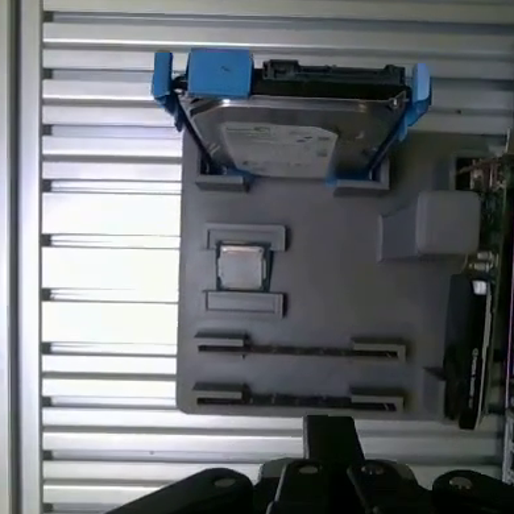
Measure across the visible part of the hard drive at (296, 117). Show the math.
Actual span ≈ 11.3 cm
Endpoints: (164, 107), (407, 127)
Span in pixels = sqrt((407 - 164)^2 + (127 - 107)^2) = 244 px
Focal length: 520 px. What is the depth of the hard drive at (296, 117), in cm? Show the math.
Depth = focal length * actual span / span in pixels = 520 * 11.3 / 244 = 24.1 cm
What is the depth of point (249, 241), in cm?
35.9
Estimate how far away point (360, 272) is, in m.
0.370
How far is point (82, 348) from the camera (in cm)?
37.8
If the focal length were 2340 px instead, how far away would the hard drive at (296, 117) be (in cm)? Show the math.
Depth = focal length * actual span / span in pixels = 2340 * 11.3 / 244 = 108.4 cm
